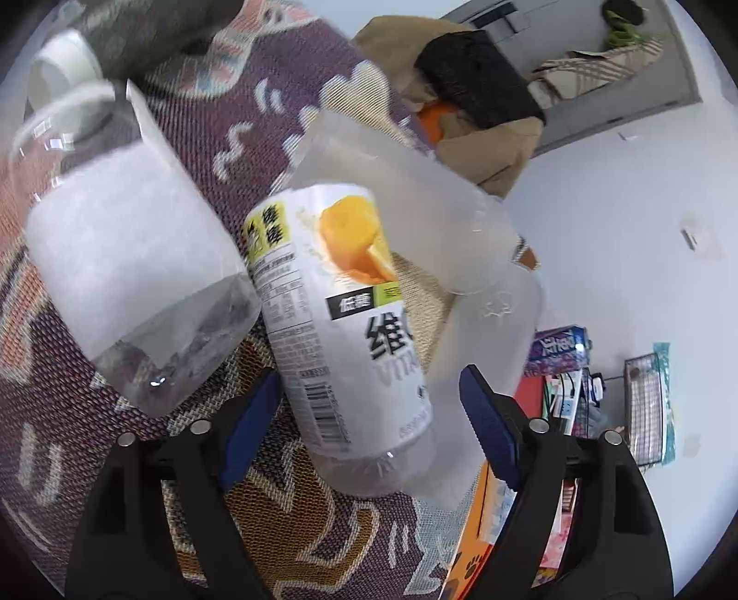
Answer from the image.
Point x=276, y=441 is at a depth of 12.3 centimetres.
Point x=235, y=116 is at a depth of 14.2 centimetres.
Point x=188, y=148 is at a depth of 11.9 centimetres.
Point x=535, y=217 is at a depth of 110.0 centimetres.
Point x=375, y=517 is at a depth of 14.9 centimetres.
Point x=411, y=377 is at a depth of 10.7 centimetres.
